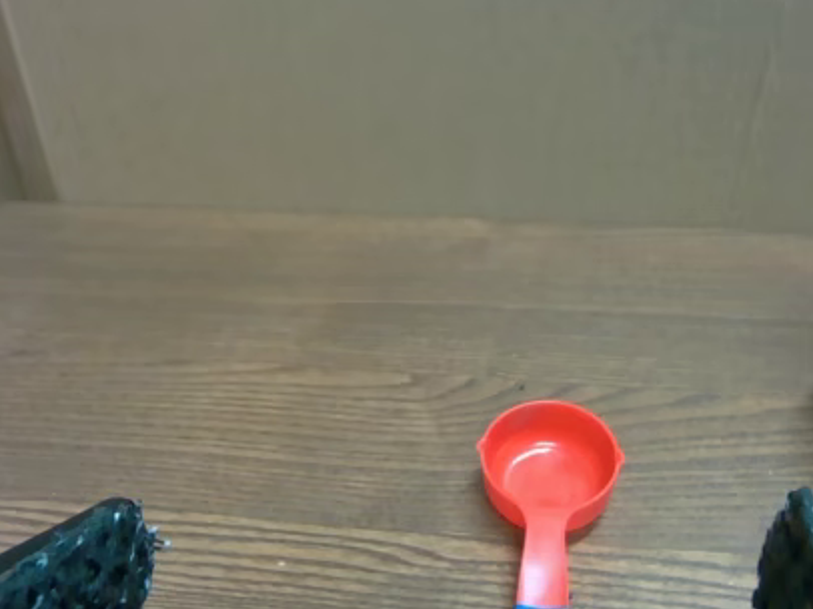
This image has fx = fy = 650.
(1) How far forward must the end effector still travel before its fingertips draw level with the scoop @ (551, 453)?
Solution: 7.5 in
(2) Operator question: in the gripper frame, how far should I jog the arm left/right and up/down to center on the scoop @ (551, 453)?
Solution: right by 1.7 in, down by 5.4 in
